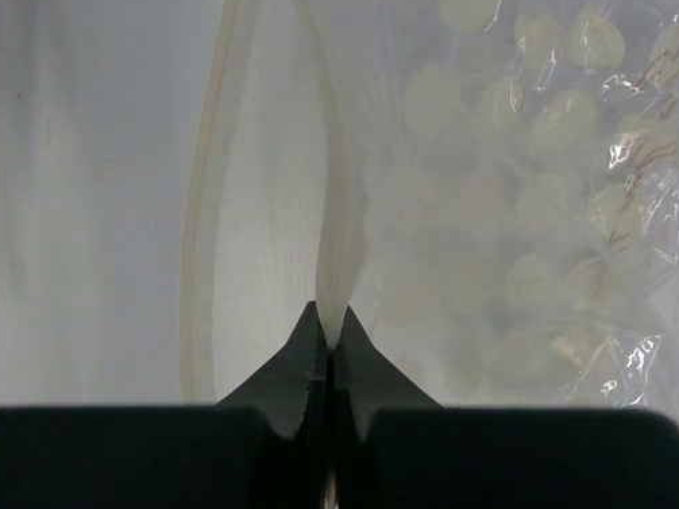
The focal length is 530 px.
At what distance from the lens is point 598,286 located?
29.5cm

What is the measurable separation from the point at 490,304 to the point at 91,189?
0.263 metres

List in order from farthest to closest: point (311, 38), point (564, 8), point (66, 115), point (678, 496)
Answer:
1. point (66, 115)
2. point (311, 38)
3. point (564, 8)
4. point (678, 496)

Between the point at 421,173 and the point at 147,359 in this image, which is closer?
the point at 421,173

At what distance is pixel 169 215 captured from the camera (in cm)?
33.6

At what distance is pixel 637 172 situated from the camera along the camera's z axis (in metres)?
0.281

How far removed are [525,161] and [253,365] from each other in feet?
0.684

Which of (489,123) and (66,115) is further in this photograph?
(66,115)

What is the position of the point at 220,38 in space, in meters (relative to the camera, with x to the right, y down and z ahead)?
(-0.070, -0.128, 0.309)

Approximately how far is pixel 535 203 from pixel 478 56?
86 mm

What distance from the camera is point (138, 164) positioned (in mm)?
334

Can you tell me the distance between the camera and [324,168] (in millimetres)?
313

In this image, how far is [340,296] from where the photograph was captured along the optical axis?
0.326 meters

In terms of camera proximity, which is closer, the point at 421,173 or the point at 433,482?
the point at 433,482

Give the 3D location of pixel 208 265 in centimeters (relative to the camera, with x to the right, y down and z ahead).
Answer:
(-8.4, 0.7, 33.8)

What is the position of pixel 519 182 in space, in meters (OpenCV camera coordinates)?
(0.100, -0.040, 0.293)

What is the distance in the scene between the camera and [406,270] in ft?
1.030

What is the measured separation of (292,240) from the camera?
0.324m

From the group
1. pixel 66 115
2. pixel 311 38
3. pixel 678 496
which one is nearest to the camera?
pixel 678 496

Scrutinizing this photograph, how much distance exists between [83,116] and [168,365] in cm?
17.2

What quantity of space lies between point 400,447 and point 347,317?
0.097 m

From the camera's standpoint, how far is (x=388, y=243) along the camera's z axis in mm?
314

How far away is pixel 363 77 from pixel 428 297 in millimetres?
133
